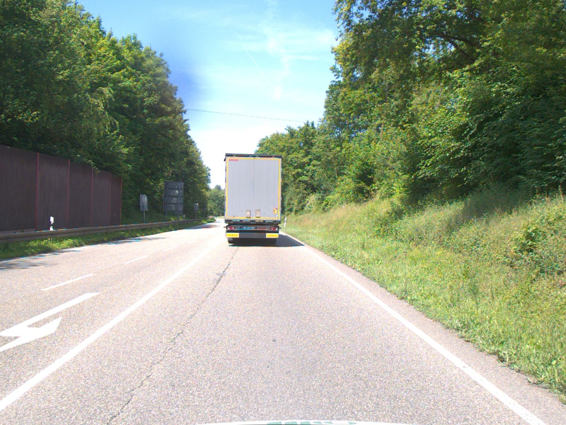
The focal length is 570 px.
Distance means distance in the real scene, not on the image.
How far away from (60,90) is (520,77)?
20164mm

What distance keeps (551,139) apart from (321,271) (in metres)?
6.83

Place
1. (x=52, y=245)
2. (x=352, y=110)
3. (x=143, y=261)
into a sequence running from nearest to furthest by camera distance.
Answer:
(x=143, y=261), (x=52, y=245), (x=352, y=110)

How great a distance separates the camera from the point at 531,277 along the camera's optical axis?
10.4 m

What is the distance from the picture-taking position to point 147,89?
53.0 metres

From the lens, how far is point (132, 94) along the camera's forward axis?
50725 mm

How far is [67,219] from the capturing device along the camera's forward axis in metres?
31.2

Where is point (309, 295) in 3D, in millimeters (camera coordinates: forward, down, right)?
(10426, 1445, 475)

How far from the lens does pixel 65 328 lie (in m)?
7.45

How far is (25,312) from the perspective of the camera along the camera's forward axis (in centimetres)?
857

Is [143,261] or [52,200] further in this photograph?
[52,200]

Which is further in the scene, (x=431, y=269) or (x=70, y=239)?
(x=70, y=239)

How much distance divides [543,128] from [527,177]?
1257 mm

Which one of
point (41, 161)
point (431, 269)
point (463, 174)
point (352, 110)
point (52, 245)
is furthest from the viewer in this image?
point (352, 110)

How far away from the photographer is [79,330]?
7261mm

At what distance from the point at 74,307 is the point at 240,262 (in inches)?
331

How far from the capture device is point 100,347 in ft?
20.8

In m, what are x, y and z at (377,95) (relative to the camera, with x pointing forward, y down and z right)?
(64.84, -12.69, 10.69)

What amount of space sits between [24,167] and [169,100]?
31330 mm

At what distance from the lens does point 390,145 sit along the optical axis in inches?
1412

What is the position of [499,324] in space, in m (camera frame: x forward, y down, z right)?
(7.28, 1.36, 2.76)

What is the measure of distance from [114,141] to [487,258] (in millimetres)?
32829
